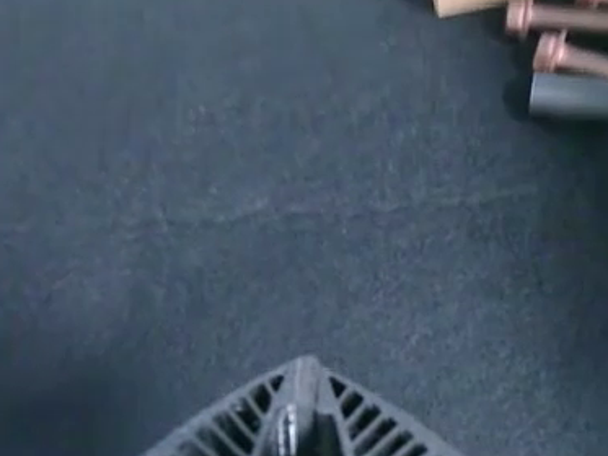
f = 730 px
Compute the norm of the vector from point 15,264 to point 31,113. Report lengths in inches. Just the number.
2.8
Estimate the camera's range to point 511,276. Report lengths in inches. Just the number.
10.2
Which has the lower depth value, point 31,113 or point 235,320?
point 235,320
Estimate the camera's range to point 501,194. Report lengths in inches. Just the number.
10.8
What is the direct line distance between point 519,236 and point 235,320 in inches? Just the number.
4.3
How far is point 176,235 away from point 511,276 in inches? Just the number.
5.1
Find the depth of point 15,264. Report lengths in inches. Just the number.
11.9
